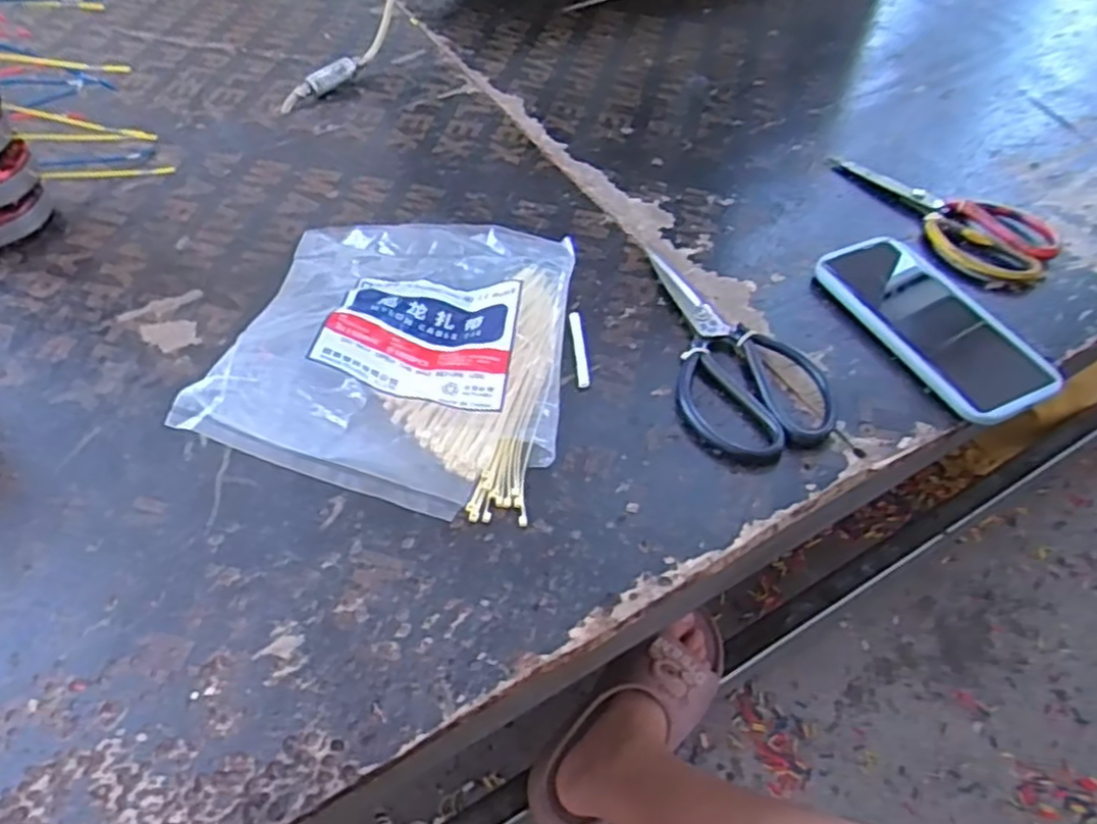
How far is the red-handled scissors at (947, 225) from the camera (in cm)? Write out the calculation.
Edges: (832, 167), (1054, 232)
Actual size across the view ≈ 19.3 cm
Size in the image = √((1054 − 832)² + (232 − 167)²) = 231 px
Focal length ≈ 750 px
Depth = focal length × actual size / size in the image = 750 × 19.3 / 231 = 62.7 cm
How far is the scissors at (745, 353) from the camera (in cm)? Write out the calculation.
Edges: (647, 251), (821, 444)
Actual size across the view ≈ 17.5 cm
Size in the image = √((821 − 647)² + (444 − 251)²) = 260 px
Depth = focal length × actual size / size in the image = 750 × 17.5 / 260 = 50.5 cm
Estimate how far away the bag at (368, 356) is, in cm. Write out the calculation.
Edges: (164, 422), (558, 419)
Actual size across the view ≈ 25.4 cm
Size in the image = √((558 − 164)² + (422 − 419)²) = 394 px
Depth = focal length × actual size / size in the image = 750 × 25.4 / 394 = 48.4 cm
